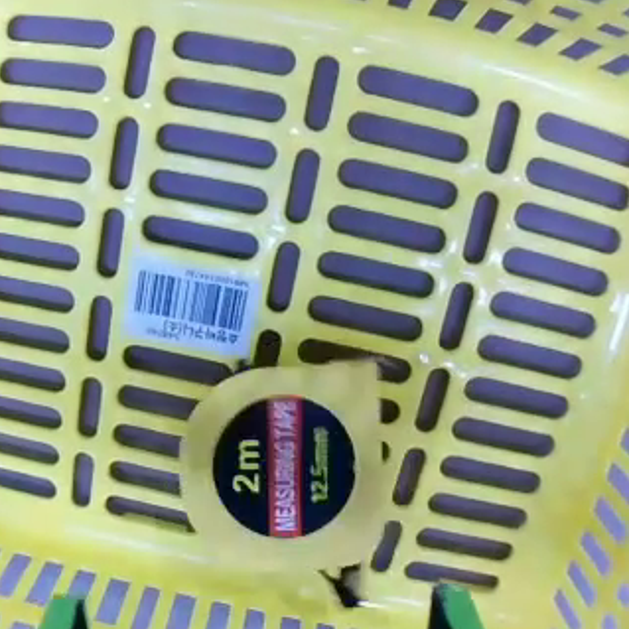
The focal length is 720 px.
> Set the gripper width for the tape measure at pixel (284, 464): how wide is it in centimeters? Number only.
5.8
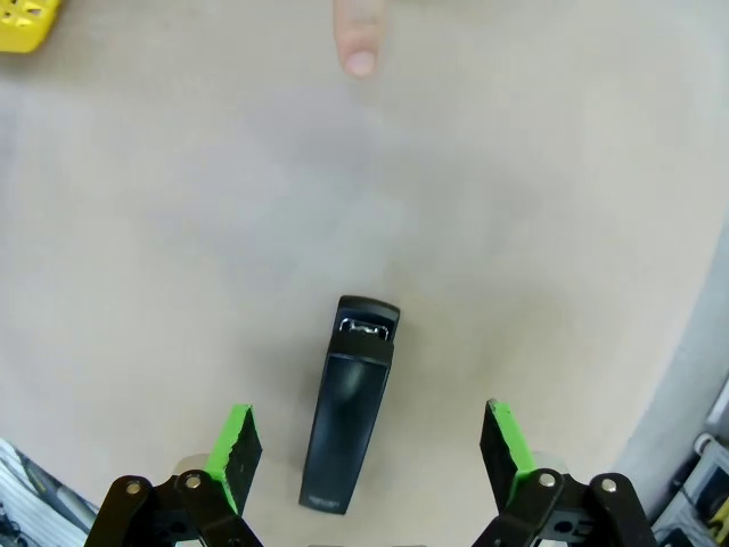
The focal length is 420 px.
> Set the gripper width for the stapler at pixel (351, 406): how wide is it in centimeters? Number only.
2.6
